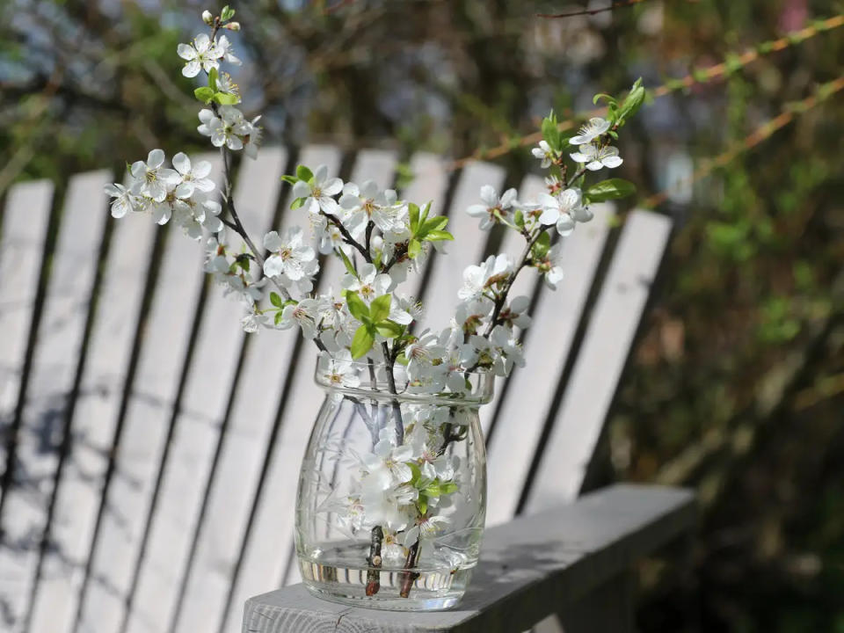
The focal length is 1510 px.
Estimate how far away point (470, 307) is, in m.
0.69
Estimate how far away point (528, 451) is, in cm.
103.9
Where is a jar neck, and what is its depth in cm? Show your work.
Location: (403, 383)
Edges: (314, 374), (491, 392)
Apparent size = sqrt((491 - 314)^2 + (392 - 374)^2) = 178 px
Physical size: about 8.2 cm
Distance = focal length * physical size / apparent size = 1510 * 8.2 / 178 = 69.6 cm
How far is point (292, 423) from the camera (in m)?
1.11
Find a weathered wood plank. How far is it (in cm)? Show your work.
Location: (305, 378)
Edges: (284, 582), (372, 149)
Apparent size = sqrt((372 - 284)^2 + (582 - 149)^2) = 442 px
Physical size: about 32.8 cm
Distance = focal length * physical size / apparent size = 1510 * 32.8 / 442 = 112.1 cm
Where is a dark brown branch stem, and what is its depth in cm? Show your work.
Location: (374, 561)
Edges: (372, 595), (377, 526)
Apparent size = sqrt((377 - 372)^2 + (595 - 526)^2) = 69 px
Physical size: about 3.1 cm
Distance = focal length * physical size / apparent size = 1510 * 3.1 / 69 = 67.8 cm
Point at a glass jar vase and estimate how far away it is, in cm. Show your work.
Location: (391, 488)
Edges: (384, 607), (400, 365)
Apparent size = sqrt((400 - 384)^2 + (607 - 365)^2) = 243 px
Physical size: about 11.0 cm
Distance = focal length * physical size / apparent size = 1510 * 11.0 / 243 = 68.4 cm
